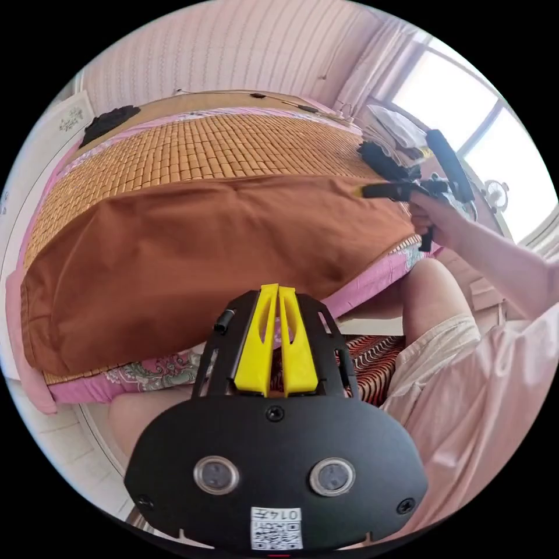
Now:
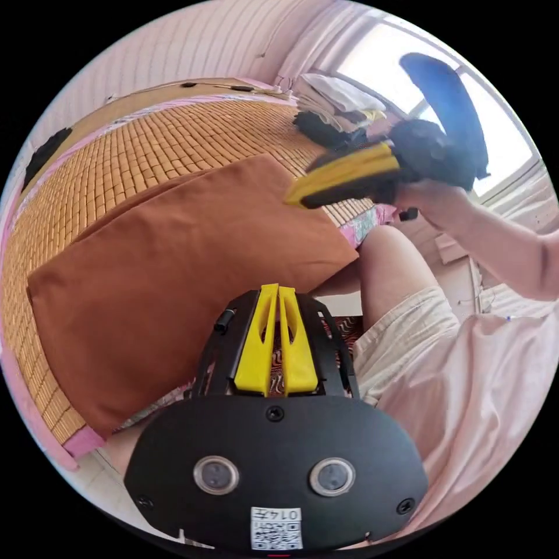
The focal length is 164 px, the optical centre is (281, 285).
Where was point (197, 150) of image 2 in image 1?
[278, 158]
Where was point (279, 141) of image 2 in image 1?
[347, 166]
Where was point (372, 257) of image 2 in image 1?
[418, 283]
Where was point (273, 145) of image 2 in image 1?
[343, 169]
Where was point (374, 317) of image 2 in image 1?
[417, 333]
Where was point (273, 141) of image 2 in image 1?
[342, 165]
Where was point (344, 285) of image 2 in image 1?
[388, 309]
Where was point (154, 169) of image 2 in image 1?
[241, 164]
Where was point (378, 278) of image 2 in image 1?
[422, 301]
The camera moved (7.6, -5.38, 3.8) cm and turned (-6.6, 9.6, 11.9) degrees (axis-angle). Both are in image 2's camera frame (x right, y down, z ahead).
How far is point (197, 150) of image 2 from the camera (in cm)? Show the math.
Same point in image 1: (278, 158)
Lens distortion: too large to triangulate
Estimated depth ≈ 33.5 cm
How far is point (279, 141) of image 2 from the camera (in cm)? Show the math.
Same point in image 1: (347, 166)
Lens distortion: too large to triangulate
Estimated depth ≈ 45.7 cm
